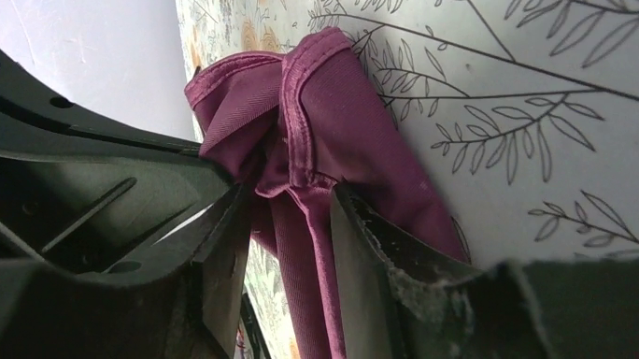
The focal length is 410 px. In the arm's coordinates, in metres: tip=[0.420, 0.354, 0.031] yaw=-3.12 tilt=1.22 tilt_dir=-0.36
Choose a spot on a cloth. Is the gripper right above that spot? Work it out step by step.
Cloth: pixel (295, 121)
Where the gripper would land: (290, 188)
Offset right in the picture: about 0.010 m
Offset up in the picture: about 0.033 m
Picture right, in the arm's axes = (cos(yaw), sin(yaw)) = (cos(-3.12), sin(-3.12)) = (-1.000, -0.022)
Picture up, in the arm's axes = (-sin(yaw), cos(yaw)) = (0.022, -1.000)
Move = offset right * picture right + offset up * picture up = 0.010 * (-1.000, -0.022) + 0.033 * (0.022, -1.000) = (-0.009, -0.033) m
Target = tip + move = (0.420, 0.354) + (-0.009, -0.033) = (0.411, 0.321) m
Distance to move = sqrt((-0.009)^2 + (-0.033)^2) = 0.034 m
Lined up (within 0.02 m)? 0.034 >= 0.02, so no
